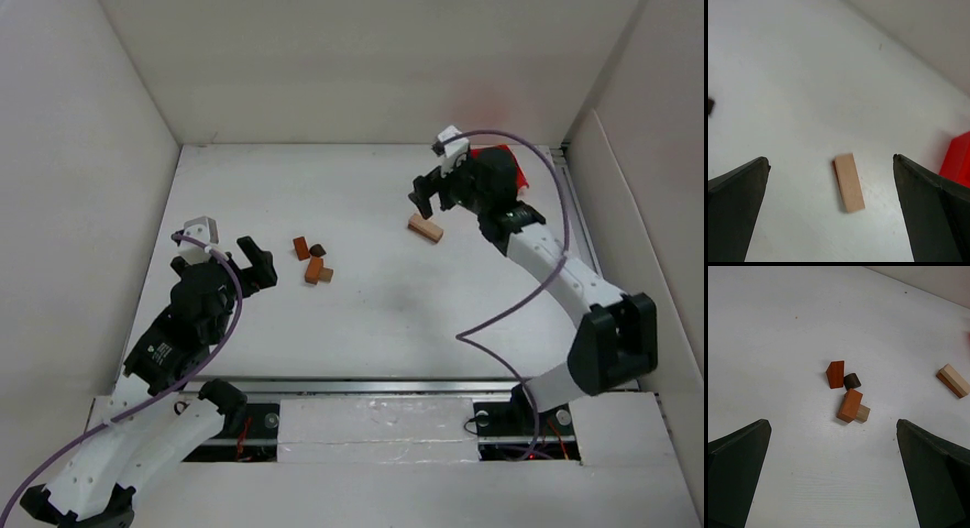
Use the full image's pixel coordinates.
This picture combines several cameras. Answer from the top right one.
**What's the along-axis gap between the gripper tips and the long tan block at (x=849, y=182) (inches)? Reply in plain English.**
Moving straight along its axis, the tool tip reaches the level of the long tan block at (x=849, y=182) after 2.9 in.

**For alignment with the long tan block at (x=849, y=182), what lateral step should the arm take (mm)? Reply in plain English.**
I need to move sideways to line up with the long tan block at (x=849, y=182), and the move is 24 mm to the right.

